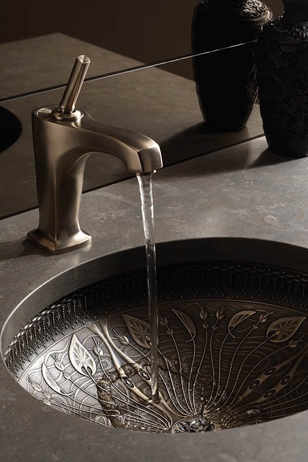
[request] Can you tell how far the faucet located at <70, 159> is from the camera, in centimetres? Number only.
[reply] 102.3
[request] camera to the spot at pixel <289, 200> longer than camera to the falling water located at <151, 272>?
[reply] yes
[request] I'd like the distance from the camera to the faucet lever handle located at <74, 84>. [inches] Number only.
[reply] 39.1
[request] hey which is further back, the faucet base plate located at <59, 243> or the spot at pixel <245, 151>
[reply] spot at pixel <245, 151>
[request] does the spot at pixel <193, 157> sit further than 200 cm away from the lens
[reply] no
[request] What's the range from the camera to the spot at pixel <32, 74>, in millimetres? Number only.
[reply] 1091
